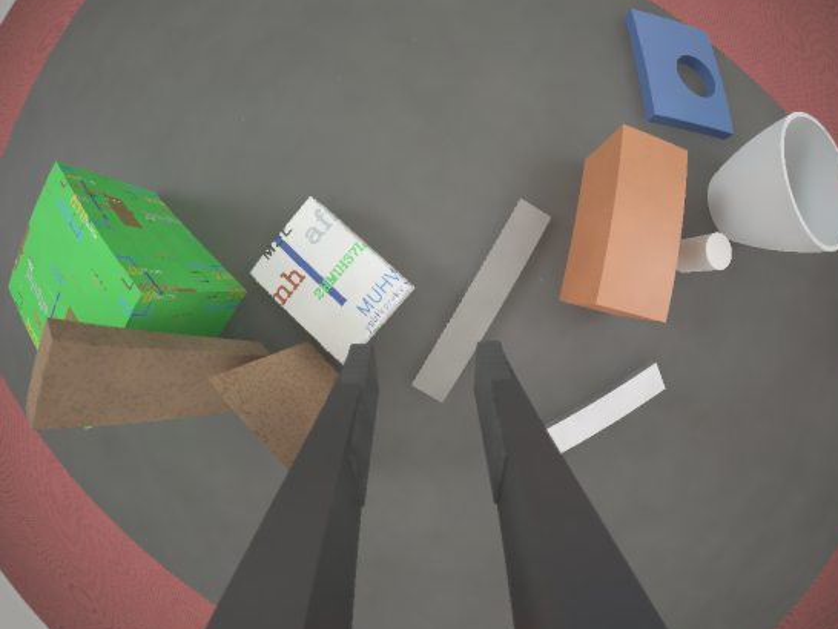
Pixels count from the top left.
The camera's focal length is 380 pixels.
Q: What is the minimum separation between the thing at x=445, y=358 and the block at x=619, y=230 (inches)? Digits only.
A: 0.5
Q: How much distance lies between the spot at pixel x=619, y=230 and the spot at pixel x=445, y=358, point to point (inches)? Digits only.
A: 3.5
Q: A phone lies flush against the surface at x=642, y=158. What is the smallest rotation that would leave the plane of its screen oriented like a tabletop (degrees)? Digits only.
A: 0
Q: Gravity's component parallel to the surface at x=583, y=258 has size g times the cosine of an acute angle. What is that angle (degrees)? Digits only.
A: 0
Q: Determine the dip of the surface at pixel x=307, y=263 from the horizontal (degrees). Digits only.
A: 0
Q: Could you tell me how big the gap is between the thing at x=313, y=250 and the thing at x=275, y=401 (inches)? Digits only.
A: 0.4
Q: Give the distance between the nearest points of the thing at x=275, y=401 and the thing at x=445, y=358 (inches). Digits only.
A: 0.9
